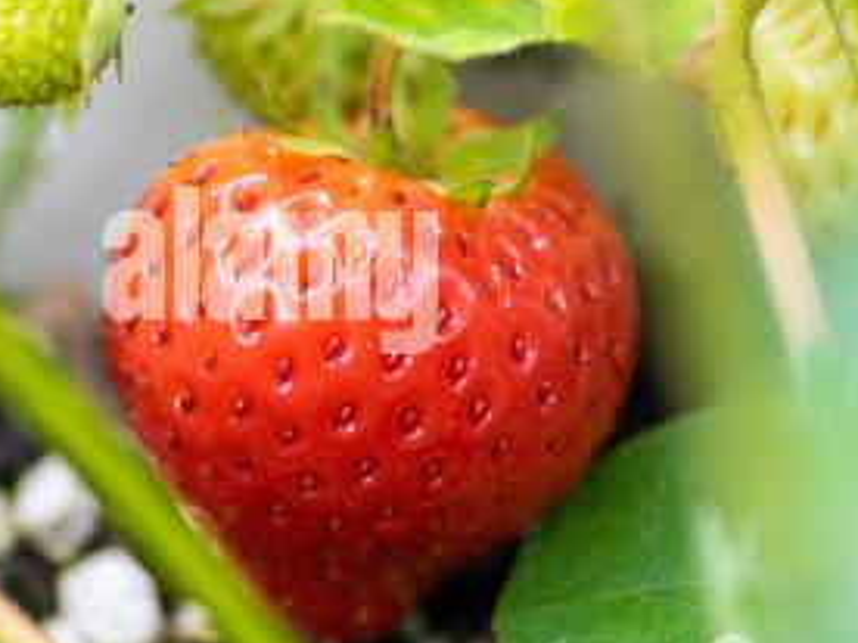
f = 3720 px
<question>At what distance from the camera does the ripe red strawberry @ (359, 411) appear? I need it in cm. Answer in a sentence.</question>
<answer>The camera is separated from the ripe red strawberry @ (359, 411) by 23.6 centimeters.</answer>
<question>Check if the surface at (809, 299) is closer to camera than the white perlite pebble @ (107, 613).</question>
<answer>Yes</answer>
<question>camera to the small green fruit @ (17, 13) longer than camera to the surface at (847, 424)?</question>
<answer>Yes</answer>
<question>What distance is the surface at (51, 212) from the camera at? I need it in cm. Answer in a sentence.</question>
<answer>From the viewpoint of this photo, the surface at (51, 212) is 30.5 centimeters away.</answer>
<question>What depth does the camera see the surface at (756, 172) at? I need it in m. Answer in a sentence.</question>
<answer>Relative to the camera, the surface at (756, 172) sits at a depth of 0.213 meters.</answer>
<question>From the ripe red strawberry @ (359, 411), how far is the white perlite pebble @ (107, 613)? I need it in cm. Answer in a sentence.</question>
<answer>Measured point to point, the ripe red strawberry @ (359, 411) and the white perlite pebble @ (107, 613) are 4.7 centimeters apart.</answer>
